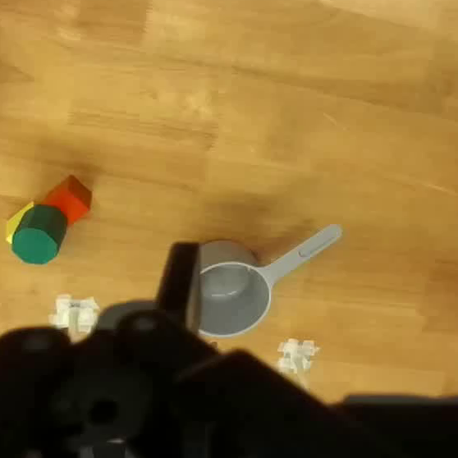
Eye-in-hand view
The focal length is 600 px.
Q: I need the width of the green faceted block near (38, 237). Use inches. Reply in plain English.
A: Width-wise, the green faceted block near (38, 237) comes in at 1.5 in.
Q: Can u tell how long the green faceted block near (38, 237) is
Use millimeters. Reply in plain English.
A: The longest measurement of the green faceted block near (38, 237) is around 52 mm.
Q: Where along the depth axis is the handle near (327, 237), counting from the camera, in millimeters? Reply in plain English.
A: Measured from the camera, the handle near (327, 237) is 570 mm away.
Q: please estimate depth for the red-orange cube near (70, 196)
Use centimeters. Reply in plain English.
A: From the viewpoint of this photo, the red-orange cube near (70, 196) is 53.0 cm away.
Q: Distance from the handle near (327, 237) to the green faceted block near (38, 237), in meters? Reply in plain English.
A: The vector from the green faceted block near (38, 237) to the handle near (327, 237) has a length of 0.259 m.
